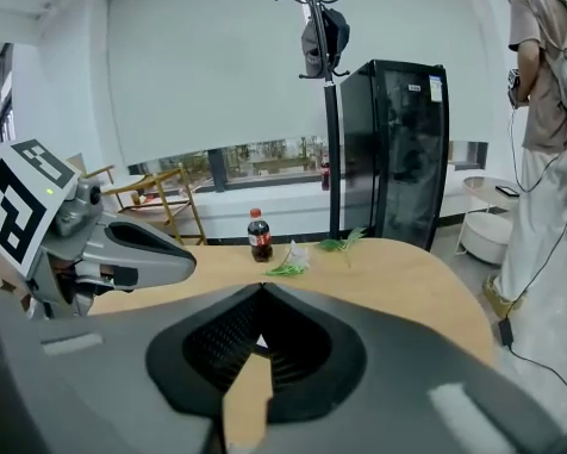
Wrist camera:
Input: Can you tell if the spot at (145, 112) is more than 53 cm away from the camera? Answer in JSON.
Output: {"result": true}
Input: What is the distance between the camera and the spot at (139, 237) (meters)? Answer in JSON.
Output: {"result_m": 0.157}
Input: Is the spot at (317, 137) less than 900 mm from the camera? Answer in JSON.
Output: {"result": false}
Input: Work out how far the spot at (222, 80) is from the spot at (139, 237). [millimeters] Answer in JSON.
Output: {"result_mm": 1278}
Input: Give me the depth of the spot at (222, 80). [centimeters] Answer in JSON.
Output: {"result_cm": 92.2}
